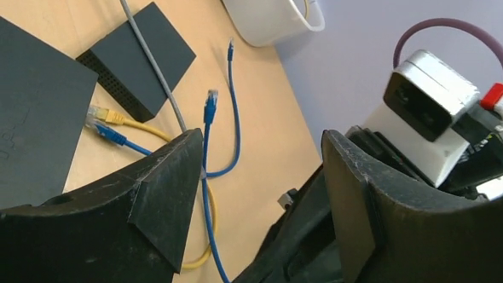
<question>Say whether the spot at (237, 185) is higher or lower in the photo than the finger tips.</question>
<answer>In the photo, the spot at (237, 185) appears lower than the finger tips.</answer>
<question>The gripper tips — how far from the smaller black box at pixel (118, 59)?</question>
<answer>The gap is 10.9 inches.</answer>
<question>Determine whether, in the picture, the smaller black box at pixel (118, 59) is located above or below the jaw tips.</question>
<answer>In the picture, the smaller black box at pixel (118, 59) is above the jaw tips.</answer>
